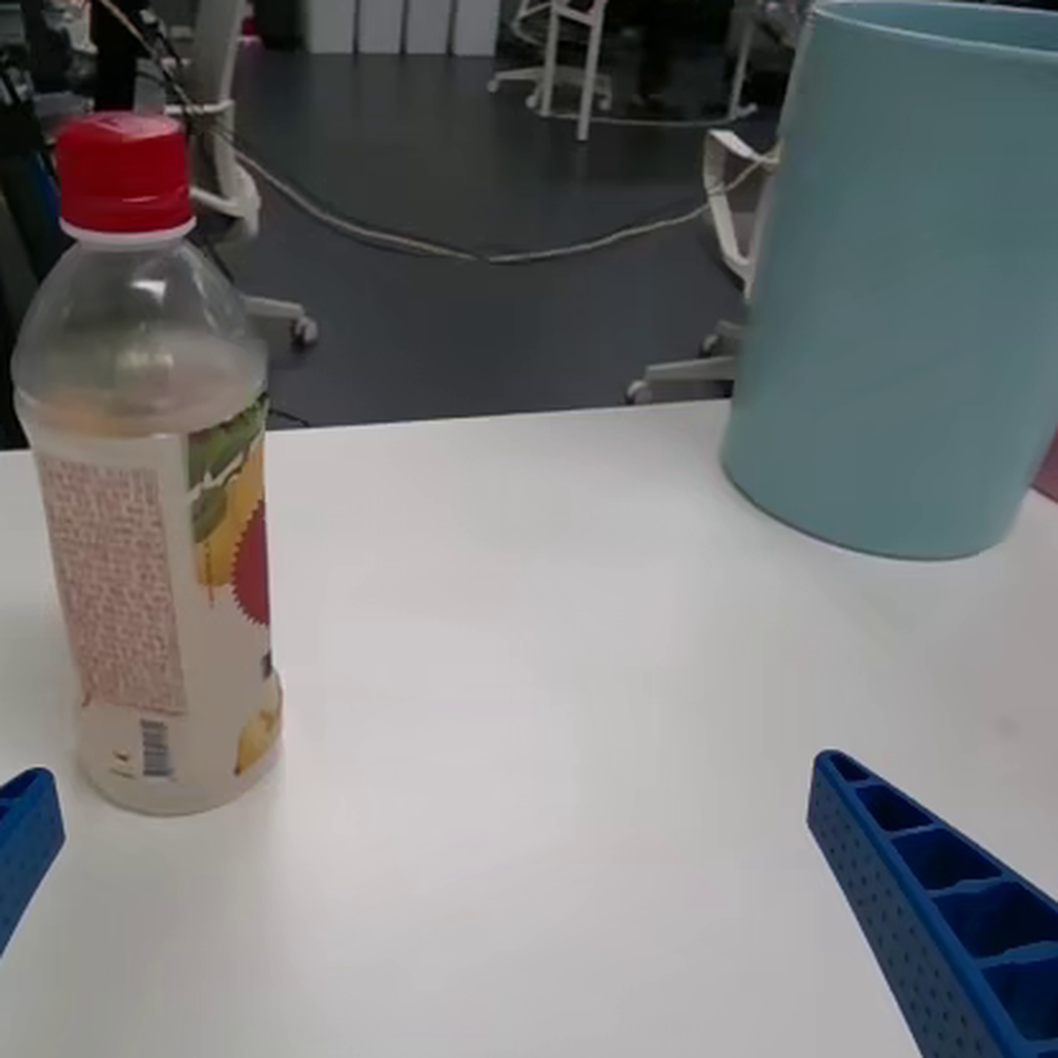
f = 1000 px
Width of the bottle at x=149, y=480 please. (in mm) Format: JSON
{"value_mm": 60}
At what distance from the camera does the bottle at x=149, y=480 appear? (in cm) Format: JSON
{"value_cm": 25.6}
